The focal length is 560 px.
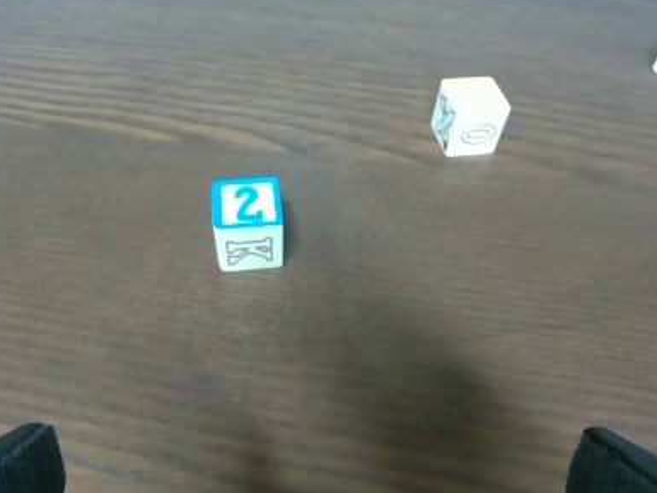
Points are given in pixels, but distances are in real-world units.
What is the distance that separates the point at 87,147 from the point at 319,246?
143mm

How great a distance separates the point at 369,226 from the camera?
0.910 feet

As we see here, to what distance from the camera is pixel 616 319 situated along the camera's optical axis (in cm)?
25.1

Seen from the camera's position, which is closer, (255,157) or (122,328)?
(122,328)

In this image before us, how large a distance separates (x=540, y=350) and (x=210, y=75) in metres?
0.249

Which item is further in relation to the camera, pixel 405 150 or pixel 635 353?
pixel 405 150

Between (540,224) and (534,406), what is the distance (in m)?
0.101

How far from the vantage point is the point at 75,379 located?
0.217m

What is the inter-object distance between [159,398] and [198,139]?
0.154m

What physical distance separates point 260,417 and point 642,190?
0.238m

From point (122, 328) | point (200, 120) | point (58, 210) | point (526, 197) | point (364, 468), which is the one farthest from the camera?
point (200, 120)

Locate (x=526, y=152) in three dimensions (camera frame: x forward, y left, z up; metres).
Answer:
(0.319, -0.112, 0.053)

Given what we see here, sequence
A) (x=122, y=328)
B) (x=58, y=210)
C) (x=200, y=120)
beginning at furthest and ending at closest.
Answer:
(x=200, y=120) → (x=58, y=210) → (x=122, y=328)

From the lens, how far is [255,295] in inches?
9.75

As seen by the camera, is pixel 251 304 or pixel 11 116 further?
pixel 11 116

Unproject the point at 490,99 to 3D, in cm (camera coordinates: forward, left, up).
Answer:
(29.6, -8.5, 7.7)

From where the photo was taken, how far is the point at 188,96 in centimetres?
33.4

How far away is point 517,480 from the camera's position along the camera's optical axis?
0.669 feet

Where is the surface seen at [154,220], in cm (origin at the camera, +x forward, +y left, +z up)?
(27.1, 8.6, 1.2)

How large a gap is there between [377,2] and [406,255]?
237 mm

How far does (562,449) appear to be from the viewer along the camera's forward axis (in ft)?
0.695

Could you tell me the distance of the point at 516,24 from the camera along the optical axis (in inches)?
15.98

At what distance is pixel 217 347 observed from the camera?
0.756 feet
